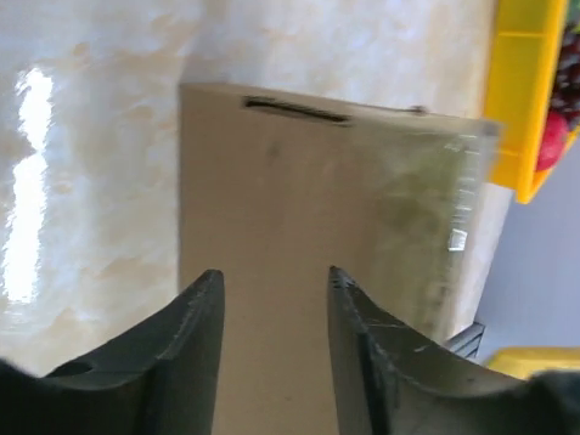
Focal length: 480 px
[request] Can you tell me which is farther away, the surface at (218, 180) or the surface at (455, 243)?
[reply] Between the surface at (218, 180) and the surface at (455, 243), the greater distance from the camera belongs to the surface at (218, 180).
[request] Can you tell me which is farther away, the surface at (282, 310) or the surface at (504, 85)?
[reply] Between the surface at (282, 310) and the surface at (504, 85), the greater distance from the camera belongs to the surface at (504, 85).
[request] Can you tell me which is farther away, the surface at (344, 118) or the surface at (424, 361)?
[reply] Between the surface at (344, 118) and the surface at (424, 361), the greater distance from the camera belongs to the surface at (344, 118).
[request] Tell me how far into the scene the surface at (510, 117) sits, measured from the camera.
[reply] In camera coordinates, the surface at (510, 117) has a depth of 50.8 centimetres.
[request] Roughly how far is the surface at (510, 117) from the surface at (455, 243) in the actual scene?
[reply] The estimated distance from the surface at (455, 243) to the surface at (510, 117) is 41.1 centimetres.
